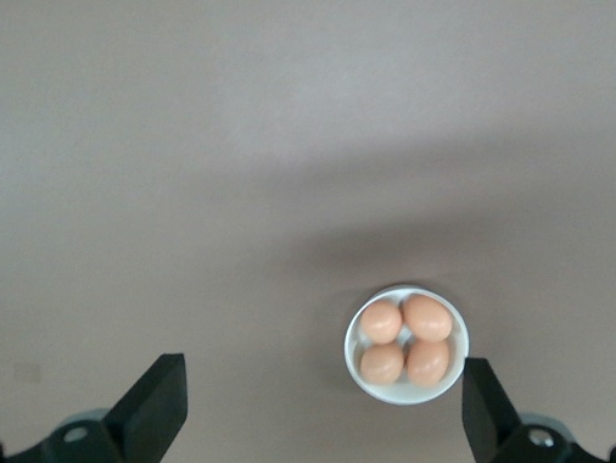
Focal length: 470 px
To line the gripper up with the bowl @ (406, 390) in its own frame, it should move 6.0cm right and 17.1cm down.
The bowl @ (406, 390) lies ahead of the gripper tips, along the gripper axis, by 29.1cm.
